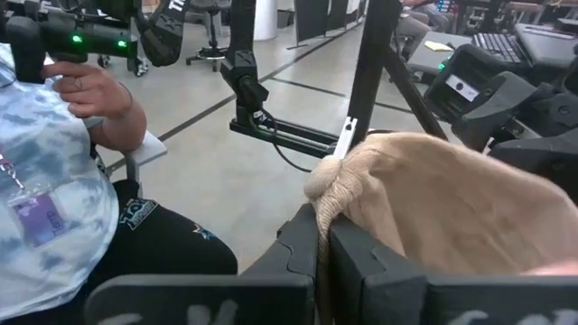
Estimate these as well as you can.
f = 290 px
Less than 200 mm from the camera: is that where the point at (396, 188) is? Yes
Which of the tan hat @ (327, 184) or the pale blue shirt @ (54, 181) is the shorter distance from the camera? The tan hat
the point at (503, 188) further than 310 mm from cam No
